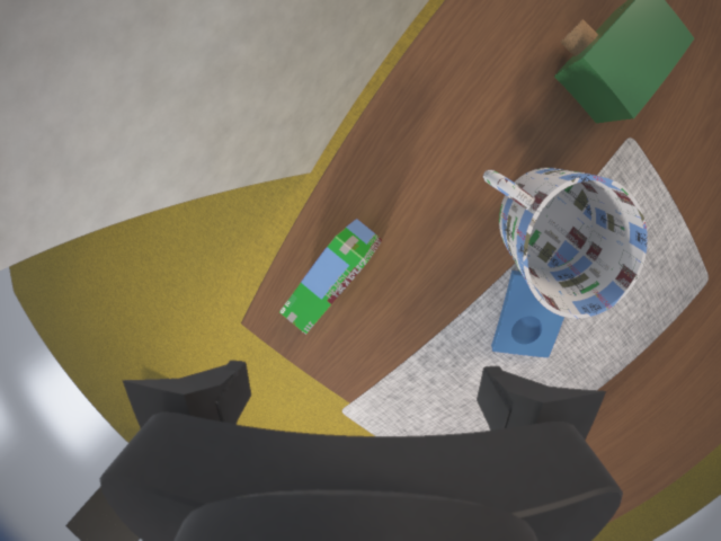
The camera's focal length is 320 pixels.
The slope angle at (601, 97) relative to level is 90 deg.
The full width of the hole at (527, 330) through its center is 0.033 m.
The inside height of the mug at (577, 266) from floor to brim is 0.091 m.
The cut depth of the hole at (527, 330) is 0.009 m.
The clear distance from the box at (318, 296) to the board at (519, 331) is 0.128 m.
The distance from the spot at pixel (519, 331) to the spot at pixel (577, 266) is 0.092 m.
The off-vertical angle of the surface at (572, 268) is 1 deg.
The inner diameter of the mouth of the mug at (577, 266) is 0.091 m.
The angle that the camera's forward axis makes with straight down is 26 deg.
